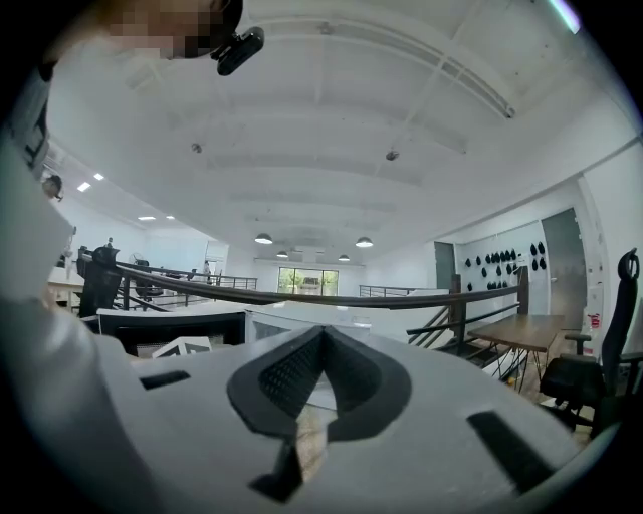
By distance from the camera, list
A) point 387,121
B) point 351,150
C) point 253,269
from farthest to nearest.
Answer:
point 253,269 → point 351,150 → point 387,121

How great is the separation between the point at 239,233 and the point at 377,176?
5.554m

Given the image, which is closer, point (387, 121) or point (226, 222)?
point (387, 121)

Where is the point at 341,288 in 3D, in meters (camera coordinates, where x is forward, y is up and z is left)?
(7.043, -1.785, -0.834)

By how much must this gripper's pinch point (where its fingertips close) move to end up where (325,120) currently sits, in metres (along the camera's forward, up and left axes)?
(1.902, 2.170, -0.030)

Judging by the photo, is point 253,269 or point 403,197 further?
point 253,269

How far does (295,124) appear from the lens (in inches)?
86.32

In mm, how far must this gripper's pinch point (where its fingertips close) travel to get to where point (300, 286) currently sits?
6990

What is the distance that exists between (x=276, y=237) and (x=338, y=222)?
2690 mm

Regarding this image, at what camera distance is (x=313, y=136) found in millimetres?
2441

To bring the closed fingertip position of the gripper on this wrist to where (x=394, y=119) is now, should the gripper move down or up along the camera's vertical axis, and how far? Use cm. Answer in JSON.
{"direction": "up", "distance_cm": 217.7}

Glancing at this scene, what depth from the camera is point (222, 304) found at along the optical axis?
4448 mm

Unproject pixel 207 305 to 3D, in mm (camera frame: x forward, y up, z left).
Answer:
(3789, -1659, 3524)

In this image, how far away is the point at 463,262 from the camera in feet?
12.506

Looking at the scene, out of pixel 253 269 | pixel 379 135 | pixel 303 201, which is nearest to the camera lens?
pixel 379 135

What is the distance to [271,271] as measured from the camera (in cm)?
691.6

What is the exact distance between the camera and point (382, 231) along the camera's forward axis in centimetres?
579.2

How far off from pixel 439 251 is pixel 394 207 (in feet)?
6.362

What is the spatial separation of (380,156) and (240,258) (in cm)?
634.9

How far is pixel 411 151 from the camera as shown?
246.0 centimetres

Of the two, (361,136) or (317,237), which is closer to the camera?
(361,136)

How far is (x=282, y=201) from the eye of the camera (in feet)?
14.404

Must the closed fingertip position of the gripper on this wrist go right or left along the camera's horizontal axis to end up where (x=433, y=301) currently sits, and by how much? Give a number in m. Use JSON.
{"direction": "right", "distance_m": 0.775}

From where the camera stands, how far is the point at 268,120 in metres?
2.076

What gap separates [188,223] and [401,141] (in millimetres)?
6266

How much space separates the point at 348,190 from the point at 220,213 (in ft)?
15.136

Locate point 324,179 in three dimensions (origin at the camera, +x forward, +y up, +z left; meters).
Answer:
(3.613, 1.825, -0.011)
